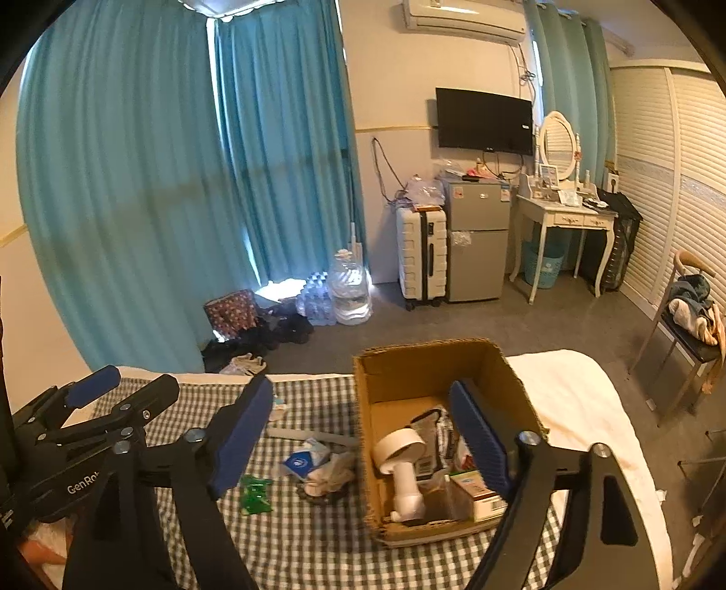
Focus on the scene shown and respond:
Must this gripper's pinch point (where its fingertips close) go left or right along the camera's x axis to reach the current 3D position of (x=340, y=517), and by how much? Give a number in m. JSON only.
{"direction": "left", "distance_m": 0.034}

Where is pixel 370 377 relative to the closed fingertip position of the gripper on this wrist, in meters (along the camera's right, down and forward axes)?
(0.012, 0.083, 0.322)

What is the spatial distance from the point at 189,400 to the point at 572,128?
8.706ft

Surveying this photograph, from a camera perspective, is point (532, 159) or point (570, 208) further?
point (532, 159)

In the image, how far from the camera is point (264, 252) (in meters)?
2.12

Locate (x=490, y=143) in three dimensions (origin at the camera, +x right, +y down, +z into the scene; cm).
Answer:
(86.6, -108.9, 153.0)

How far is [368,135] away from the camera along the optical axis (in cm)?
162.8

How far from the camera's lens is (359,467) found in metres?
0.41

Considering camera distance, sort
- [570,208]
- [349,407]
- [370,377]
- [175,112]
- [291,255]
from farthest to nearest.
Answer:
[291,255] > [570,208] > [175,112] > [349,407] > [370,377]

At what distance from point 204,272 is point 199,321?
1.024 feet

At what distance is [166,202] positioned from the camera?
1136 millimetres

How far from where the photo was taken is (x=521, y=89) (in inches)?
52.02

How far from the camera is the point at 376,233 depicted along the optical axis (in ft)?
6.51

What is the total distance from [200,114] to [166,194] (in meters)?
0.68

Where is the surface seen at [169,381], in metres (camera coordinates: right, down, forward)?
(-0.116, 0.046, 0.135)

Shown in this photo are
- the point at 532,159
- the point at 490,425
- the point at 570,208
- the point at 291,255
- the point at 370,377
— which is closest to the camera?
the point at 490,425

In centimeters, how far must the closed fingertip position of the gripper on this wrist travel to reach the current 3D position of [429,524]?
21.7

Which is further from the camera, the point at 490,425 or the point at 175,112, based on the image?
the point at 175,112

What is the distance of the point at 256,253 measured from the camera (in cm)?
210.2

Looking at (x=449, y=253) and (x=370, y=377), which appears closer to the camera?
(x=370, y=377)

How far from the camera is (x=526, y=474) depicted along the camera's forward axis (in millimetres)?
61

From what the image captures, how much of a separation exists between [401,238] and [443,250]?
264 millimetres

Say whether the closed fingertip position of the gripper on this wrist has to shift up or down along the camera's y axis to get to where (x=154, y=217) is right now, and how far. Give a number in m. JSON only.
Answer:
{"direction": "up", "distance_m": 0.470}

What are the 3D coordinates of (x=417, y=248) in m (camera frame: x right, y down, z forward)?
(0.322, -0.326, 1.607)

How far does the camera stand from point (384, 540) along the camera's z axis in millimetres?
221

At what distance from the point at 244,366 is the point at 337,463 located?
3.927ft

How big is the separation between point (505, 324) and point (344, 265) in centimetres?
105.2
